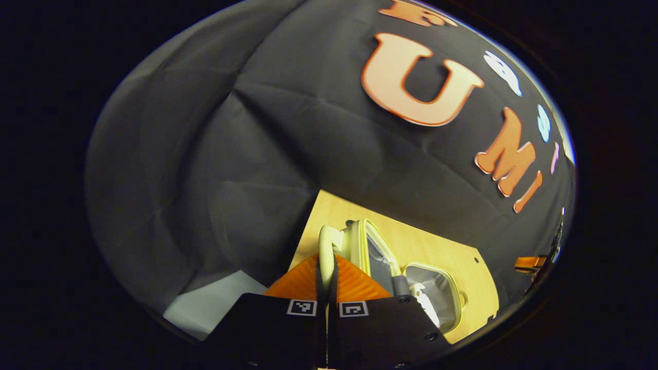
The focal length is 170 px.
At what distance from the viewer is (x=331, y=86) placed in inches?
14.27

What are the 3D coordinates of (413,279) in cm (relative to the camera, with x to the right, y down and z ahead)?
(24.1, 28.8, 35.1)

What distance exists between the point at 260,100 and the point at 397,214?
2.180 ft

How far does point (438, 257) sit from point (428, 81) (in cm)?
64.6

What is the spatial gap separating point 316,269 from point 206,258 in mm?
830

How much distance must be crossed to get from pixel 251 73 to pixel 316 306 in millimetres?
574

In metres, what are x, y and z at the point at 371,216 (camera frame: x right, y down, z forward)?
(0.164, 0.118, 0.596)

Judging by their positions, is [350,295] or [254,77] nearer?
[350,295]

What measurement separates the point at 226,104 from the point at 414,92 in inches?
21.34

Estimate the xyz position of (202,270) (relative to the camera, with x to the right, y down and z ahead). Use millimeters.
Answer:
(-675, 497, 583)

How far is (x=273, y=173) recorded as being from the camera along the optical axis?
54.8 centimetres

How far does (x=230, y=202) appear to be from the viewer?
0.52 metres

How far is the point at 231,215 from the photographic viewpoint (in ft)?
1.77

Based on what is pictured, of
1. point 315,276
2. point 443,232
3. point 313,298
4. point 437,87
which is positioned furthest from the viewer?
point 443,232

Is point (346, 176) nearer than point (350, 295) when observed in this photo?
No

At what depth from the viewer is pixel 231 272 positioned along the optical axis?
2.434 feet

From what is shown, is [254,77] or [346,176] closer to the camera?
[254,77]

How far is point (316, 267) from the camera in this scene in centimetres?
11.0

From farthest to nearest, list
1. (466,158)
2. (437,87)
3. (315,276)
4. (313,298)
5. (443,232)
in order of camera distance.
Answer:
1. (443,232)
2. (466,158)
3. (437,87)
4. (315,276)
5. (313,298)

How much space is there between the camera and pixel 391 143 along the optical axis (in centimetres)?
43.8

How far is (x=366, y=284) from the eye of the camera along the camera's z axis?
3.39 inches

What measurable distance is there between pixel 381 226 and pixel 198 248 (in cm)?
80.6

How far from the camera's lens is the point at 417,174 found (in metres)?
0.49
